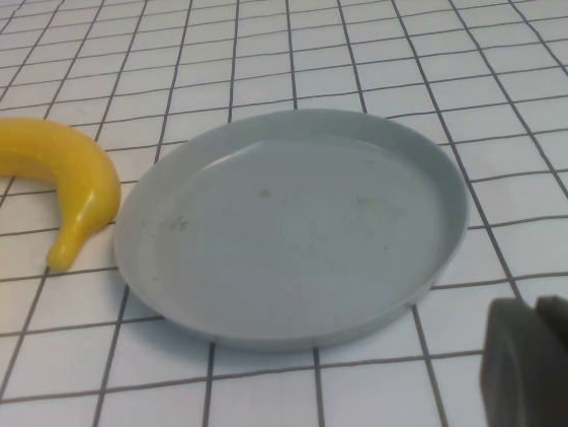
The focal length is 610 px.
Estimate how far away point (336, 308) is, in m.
0.296
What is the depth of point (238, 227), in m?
0.348
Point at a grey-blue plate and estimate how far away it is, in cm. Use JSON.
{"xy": [293, 234], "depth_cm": 33.8}
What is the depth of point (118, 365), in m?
0.288
